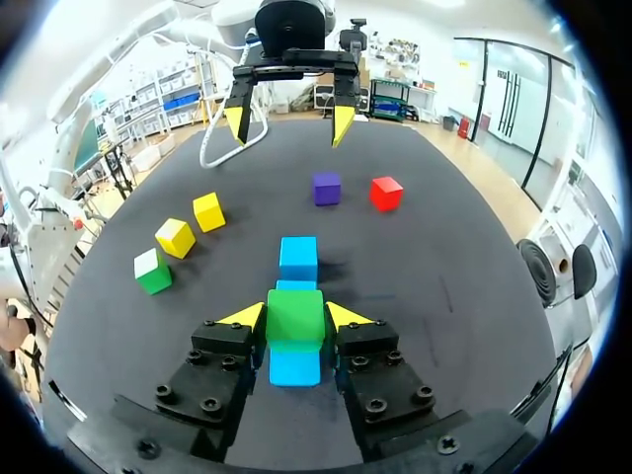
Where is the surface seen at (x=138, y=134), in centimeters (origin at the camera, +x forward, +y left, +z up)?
(344.4, 389.8, 226.3)

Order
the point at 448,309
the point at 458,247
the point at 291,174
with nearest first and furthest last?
the point at 448,309
the point at 458,247
the point at 291,174

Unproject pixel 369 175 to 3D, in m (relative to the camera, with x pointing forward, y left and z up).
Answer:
(0.309, -0.105, 0.085)

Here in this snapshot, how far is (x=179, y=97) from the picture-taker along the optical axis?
328.2 centimetres

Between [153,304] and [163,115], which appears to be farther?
[163,115]

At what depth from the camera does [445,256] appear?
191 millimetres

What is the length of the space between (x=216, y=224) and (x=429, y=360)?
25.6 cm

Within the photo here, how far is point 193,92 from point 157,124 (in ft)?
3.741

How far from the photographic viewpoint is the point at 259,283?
0.181 metres

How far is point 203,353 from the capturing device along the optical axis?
62mm

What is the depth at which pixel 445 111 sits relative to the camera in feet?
10.687

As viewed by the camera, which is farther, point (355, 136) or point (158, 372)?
point (355, 136)

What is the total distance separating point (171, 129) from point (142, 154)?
2.082m

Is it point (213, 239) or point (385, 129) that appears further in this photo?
point (385, 129)

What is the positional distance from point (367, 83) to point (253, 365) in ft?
12.910

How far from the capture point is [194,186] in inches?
12.16

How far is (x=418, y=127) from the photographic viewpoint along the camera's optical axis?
2.997 m

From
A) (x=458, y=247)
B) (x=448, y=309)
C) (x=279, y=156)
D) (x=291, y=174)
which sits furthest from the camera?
(x=279, y=156)

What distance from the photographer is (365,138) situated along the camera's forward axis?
16.67 inches

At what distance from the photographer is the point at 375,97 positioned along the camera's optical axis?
308.7cm

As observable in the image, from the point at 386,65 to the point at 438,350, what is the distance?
4.689 m

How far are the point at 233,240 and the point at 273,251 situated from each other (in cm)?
4.8

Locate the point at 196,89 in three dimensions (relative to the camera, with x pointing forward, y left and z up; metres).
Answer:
(3.205, 2.215, 2.925)
